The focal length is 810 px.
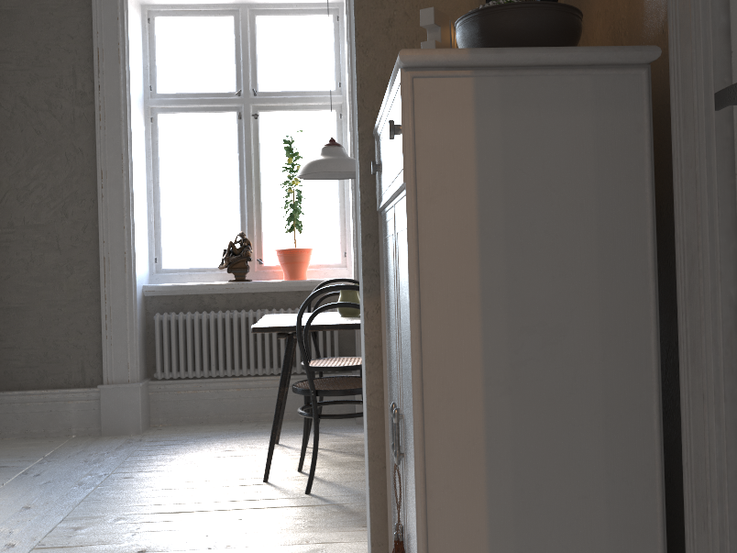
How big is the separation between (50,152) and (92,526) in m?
2.63

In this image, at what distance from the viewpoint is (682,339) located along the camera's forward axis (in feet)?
3.57

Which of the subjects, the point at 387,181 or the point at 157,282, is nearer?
the point at 387,181

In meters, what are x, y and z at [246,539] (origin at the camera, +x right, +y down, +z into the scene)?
(-0.45, 0.97, 3.02)

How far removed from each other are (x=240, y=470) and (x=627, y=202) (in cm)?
329

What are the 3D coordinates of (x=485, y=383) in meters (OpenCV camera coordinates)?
(0.16, 0.14, 1.10)

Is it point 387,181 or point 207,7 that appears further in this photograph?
point 207,7

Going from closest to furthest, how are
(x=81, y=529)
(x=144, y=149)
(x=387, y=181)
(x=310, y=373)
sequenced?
(x=387, y=181) → (x=81, y=529) → (x=310, y=373) → (x=144, y=149)

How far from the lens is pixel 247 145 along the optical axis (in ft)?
17.8

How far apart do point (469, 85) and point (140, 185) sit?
4.45 meters

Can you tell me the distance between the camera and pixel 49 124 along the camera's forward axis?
501cm

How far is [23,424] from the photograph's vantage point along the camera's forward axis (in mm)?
5019

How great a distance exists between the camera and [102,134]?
4999 mm

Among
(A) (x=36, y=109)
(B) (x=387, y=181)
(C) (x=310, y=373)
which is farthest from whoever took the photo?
(A) (x=36, y=109)

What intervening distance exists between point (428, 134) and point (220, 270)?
4510 mm

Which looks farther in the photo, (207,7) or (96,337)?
(207,7)

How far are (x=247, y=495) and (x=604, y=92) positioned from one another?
291 centimetres

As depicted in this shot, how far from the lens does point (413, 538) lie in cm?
123

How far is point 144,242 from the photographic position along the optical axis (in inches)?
208

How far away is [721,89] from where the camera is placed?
999mm

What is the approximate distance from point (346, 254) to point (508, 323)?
4.41 m

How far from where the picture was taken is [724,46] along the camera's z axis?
3.27ft

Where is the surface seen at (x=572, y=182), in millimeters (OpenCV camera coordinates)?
(278, -129, 1099)
